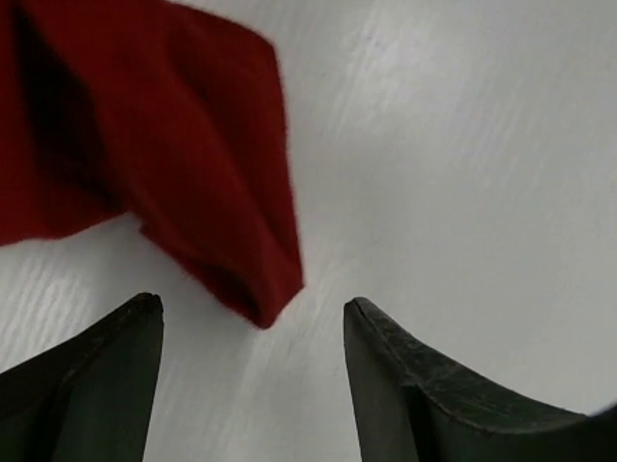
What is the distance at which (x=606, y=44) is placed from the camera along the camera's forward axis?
0.20 metres

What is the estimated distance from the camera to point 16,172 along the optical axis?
134mm

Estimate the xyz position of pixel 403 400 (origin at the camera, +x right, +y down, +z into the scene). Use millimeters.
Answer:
(14, 26, 85)

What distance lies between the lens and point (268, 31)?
17.0cm

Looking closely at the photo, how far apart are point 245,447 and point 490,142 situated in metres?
0.14

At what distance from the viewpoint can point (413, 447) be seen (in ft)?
0.26

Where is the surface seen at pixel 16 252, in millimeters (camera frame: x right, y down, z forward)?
(-89, 7, 161)

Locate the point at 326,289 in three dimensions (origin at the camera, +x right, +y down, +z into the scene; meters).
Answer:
(0.006, 0.020, 0.190)

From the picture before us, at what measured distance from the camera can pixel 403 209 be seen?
0.19m

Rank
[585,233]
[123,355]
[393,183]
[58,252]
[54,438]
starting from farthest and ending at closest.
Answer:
[585,233] > [393,183] > [58,252] > [123,355] > [54,438]

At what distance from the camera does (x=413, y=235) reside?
0.20 m

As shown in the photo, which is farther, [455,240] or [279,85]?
[455,240]

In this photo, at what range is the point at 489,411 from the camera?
7.2 centimetres

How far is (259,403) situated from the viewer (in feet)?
0.62

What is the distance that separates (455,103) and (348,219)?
0.05 metres

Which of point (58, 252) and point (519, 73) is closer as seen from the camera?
point (58, 252)

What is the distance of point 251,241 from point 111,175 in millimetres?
42

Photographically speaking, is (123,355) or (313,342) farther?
(313,342)

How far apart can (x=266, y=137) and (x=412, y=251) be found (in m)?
0.07

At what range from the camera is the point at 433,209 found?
0.641ft

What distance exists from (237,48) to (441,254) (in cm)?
9.9

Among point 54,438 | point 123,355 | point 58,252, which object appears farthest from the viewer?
point 58,252

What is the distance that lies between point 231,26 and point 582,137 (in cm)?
13.2
